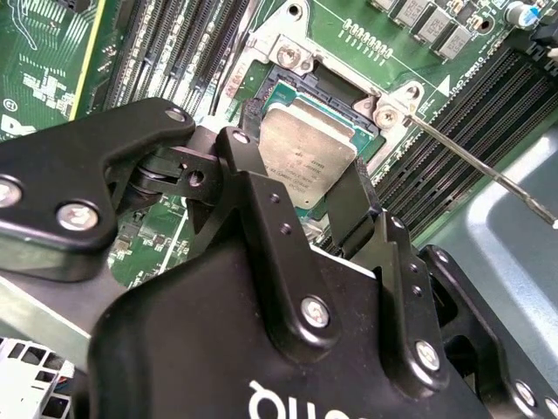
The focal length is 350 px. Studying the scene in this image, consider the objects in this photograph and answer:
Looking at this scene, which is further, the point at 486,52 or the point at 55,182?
the point at 486,52

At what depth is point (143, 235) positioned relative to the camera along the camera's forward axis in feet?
0.598

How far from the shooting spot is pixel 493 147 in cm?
15.2

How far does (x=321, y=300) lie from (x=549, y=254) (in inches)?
4.54

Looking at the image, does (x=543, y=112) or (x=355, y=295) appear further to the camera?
(x=543, y=112)

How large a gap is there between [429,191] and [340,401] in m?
0.127

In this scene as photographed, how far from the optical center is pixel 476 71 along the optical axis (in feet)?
0.440

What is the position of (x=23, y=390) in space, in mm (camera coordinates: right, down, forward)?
(-155, 111, 209)

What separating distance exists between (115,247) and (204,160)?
0.364 feet

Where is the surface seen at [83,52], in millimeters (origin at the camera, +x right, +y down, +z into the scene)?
(-73, -59, 129)

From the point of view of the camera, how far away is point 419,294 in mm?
92

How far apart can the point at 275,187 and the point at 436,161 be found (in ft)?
0.313

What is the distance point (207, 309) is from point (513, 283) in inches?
5.23

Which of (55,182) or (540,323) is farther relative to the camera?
(540,323)

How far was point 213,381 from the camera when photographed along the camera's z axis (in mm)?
54

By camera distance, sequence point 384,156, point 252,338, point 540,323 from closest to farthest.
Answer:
point 252,338, point 540,323, point 384,156

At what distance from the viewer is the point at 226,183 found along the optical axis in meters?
0.101

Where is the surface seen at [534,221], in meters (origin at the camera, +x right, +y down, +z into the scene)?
(0.109, 0.005, 0.144)

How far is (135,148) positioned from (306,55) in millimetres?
74

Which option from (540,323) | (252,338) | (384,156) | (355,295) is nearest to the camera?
(252,338)

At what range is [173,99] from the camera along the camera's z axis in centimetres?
13.7

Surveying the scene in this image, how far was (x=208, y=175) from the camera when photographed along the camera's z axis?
0.108 m

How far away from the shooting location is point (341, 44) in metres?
0.128
